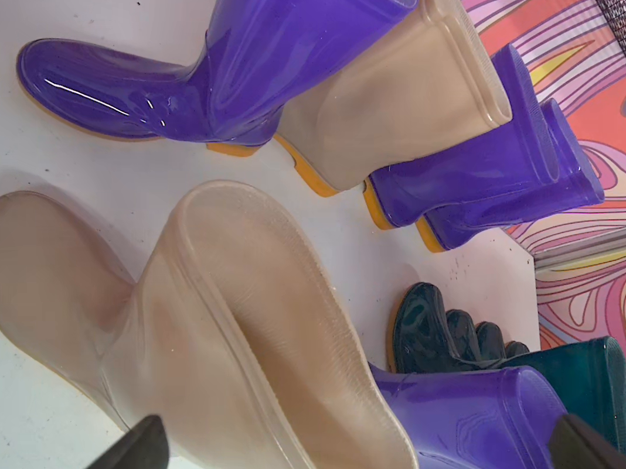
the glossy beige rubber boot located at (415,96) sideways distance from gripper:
64 mm to the right
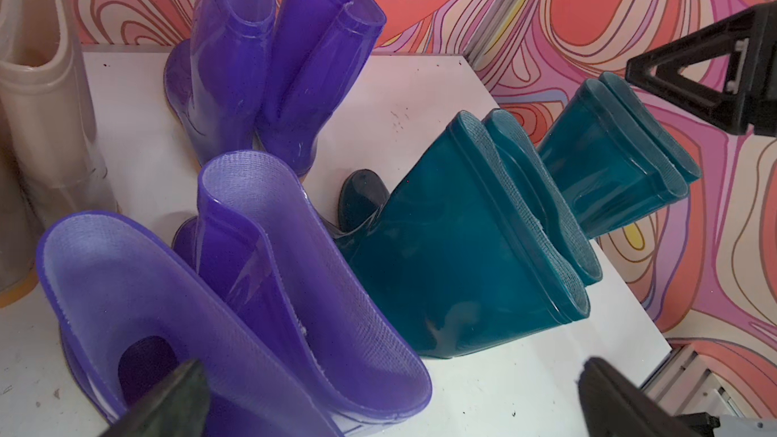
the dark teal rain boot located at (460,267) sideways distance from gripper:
54 mm to the right
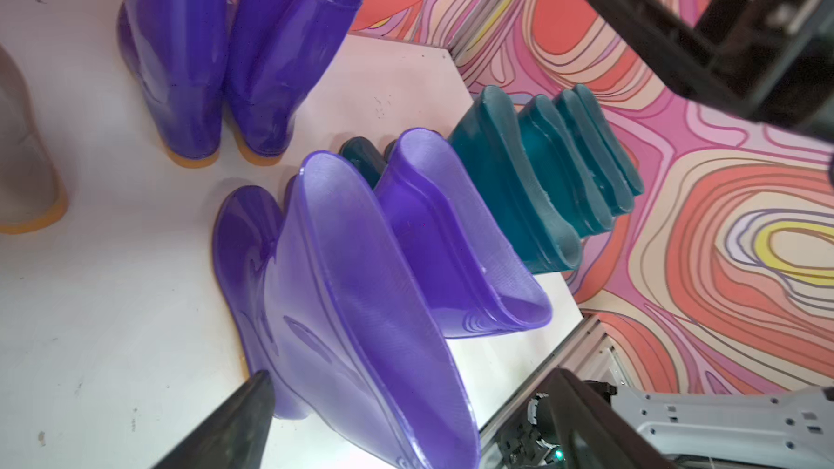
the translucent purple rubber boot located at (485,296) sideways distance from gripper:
49 mm to the right
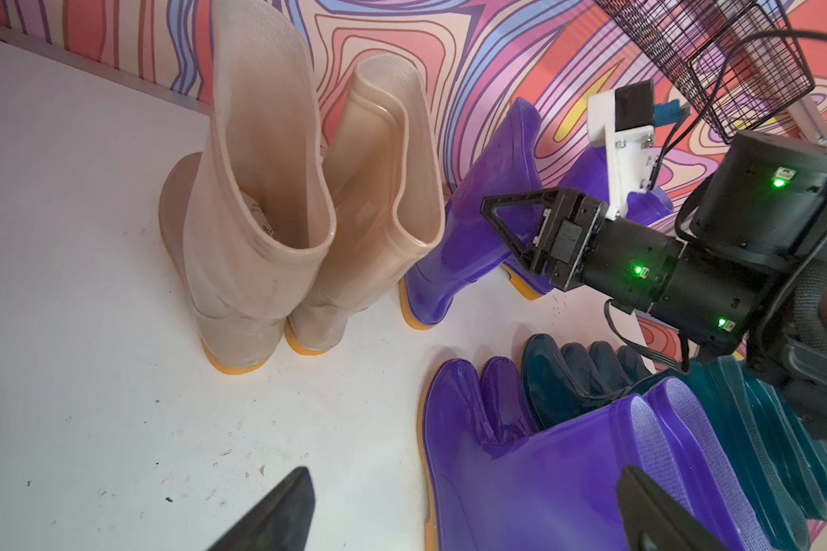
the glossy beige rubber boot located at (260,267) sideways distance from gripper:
99 mm to the left
